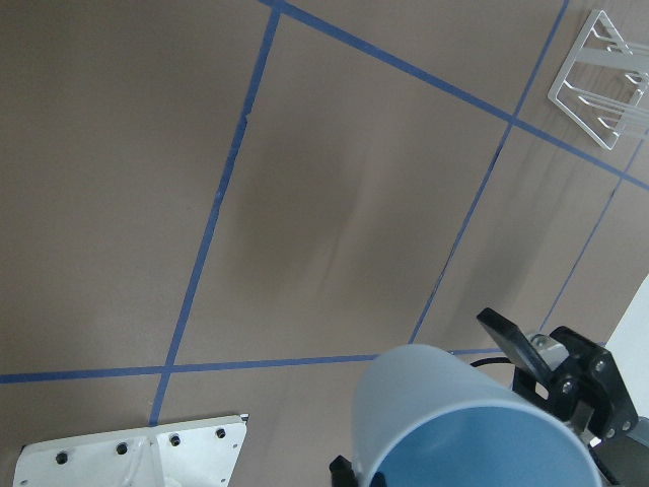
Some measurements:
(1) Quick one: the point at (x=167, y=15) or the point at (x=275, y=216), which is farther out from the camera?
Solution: the point at (x=275, y=216)
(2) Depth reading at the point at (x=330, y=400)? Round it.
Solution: roughly 0.71m
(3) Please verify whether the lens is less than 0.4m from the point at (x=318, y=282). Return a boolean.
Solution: false
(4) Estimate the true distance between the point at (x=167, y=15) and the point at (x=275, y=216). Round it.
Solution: roughly 0.22m
